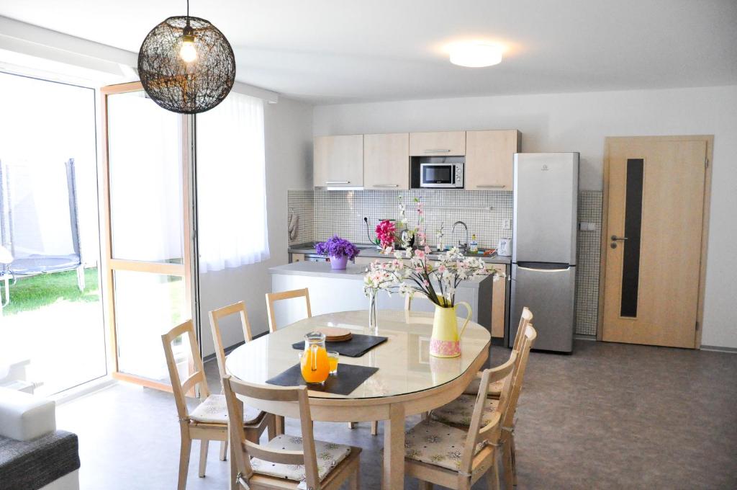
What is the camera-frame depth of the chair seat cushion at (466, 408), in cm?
282.2
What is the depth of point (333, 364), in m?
2.424
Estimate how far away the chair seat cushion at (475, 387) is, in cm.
312.1
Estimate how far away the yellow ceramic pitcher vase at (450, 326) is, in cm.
265.6
